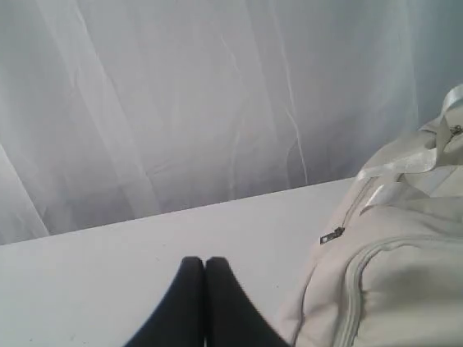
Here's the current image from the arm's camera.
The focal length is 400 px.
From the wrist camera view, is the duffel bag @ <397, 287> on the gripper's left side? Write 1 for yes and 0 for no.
0

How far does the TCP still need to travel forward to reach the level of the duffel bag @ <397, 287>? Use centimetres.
14.2

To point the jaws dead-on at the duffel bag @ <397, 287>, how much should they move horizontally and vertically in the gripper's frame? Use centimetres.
13.9 to the right and 10.1 down

